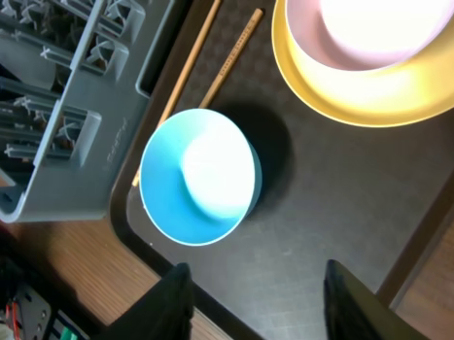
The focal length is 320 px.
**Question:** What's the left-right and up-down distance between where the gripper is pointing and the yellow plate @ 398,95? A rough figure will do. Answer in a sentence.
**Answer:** 0.12 m to the right and 0.02 m up should do it.

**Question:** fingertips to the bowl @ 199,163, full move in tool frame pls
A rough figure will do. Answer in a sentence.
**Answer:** It's 0.05 m to the left, 0.05 m down and 0.22 m forward in the gripper's frame.

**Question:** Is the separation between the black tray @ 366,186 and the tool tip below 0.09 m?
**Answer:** No

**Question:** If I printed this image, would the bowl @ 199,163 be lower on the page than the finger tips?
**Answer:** No.

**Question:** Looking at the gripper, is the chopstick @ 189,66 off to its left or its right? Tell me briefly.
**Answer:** I'd say left.

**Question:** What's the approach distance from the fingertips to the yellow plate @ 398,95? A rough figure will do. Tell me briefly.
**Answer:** 0.18 m forward.

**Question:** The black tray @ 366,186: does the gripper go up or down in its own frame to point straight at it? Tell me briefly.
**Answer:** The gripper should go down.

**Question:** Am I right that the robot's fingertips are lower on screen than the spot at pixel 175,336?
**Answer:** No.

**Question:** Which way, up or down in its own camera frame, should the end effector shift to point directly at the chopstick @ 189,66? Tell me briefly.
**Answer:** Up, as the camera sees it.

